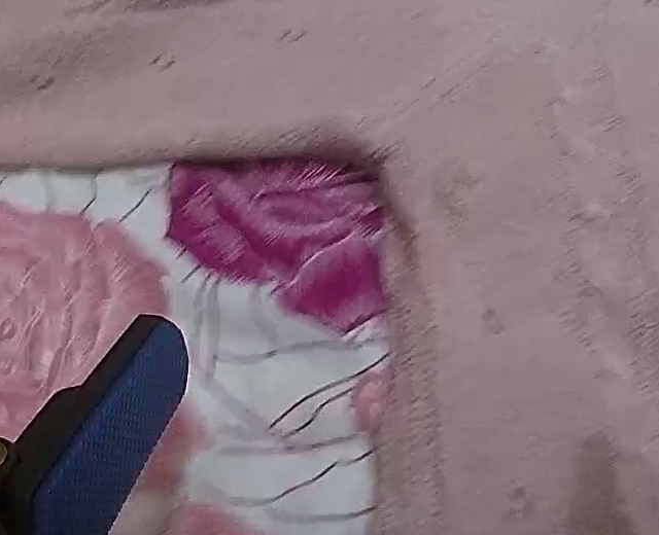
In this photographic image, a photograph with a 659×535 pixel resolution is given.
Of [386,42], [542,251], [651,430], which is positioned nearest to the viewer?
[651,430]

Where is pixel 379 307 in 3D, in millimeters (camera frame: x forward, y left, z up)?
(172, -13, -11)

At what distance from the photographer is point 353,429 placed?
0.159 meters

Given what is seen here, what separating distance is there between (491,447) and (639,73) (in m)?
0.144

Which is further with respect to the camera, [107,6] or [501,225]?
[107,6]

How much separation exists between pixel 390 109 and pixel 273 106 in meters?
0.039

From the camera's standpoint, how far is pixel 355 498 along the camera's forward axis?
153 mm

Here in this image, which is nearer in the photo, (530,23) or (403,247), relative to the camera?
(403,247)

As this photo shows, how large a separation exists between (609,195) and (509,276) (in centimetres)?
4.3

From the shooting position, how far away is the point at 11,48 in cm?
22.0

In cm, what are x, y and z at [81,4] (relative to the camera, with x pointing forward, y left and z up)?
(21.8, 10.0, 9.5)

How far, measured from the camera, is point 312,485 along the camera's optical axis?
0.516 feet

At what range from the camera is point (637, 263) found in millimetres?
167

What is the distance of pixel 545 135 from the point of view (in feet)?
0.623

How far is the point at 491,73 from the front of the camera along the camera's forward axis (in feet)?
0.666

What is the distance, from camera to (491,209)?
7.07 inches

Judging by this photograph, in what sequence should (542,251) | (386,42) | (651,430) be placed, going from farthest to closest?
1. (386,42)
2. (542,251)
3. (651,430)

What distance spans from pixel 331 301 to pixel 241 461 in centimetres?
5.1

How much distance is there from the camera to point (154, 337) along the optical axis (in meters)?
0.105

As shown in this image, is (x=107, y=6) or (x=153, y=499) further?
(x=107, y=6)

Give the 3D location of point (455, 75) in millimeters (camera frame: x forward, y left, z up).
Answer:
(203, -42, 64)

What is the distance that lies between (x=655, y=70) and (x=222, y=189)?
0.158 metres

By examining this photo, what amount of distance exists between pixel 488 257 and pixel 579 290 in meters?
0.027
